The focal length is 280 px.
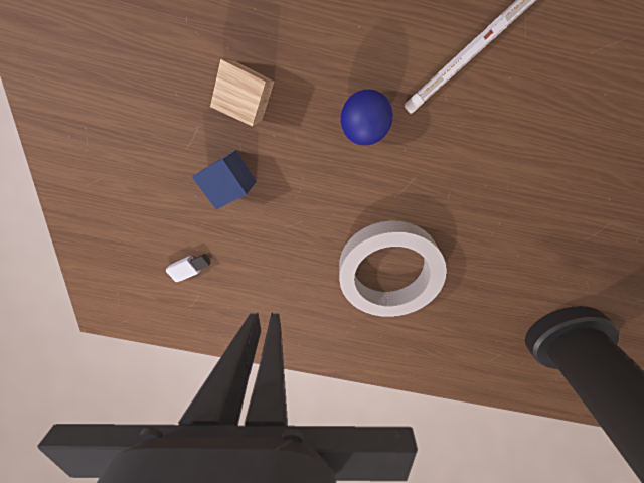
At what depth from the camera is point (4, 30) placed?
215 millimetres

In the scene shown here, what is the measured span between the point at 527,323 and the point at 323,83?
354 millimetres

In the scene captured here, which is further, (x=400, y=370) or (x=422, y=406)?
(x=422, y=406)

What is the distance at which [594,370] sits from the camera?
0.278 metres

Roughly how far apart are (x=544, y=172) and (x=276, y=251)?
0.263 m

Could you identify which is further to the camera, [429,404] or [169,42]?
[429,404]

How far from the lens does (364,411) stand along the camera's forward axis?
198.9 centimetres

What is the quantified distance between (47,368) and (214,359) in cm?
120.5

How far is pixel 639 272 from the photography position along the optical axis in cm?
29.6

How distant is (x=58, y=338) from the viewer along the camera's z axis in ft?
5.748

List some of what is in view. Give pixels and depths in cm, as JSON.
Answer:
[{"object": "ball", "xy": [366, 117], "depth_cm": 19.7}, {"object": "block", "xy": [225, 180], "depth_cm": 23.2}, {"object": "pencil", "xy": [468, 52], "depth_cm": 20.1}, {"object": "plug", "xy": [188, 267], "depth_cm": 30.7}]

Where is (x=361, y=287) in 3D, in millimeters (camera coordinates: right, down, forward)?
(44, 51, 314)

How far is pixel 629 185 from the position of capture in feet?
0.824

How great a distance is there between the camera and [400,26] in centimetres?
20.2

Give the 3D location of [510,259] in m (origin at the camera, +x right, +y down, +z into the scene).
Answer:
(0.198, 0.019, 0.295)

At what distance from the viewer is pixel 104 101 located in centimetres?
23.7

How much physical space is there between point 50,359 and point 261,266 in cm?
244.4

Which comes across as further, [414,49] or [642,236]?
[642,236]
